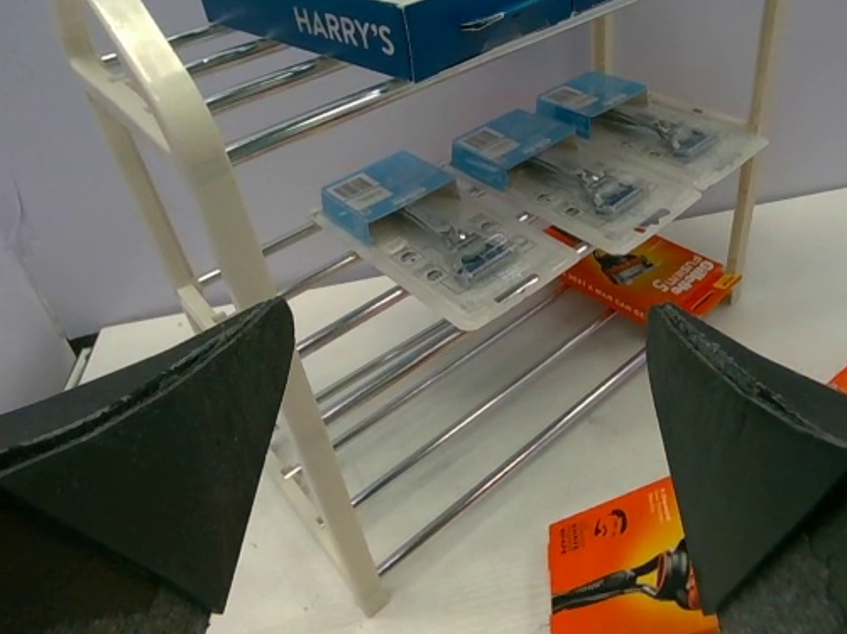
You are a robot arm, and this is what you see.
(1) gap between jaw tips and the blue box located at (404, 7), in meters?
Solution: 0.168 meters
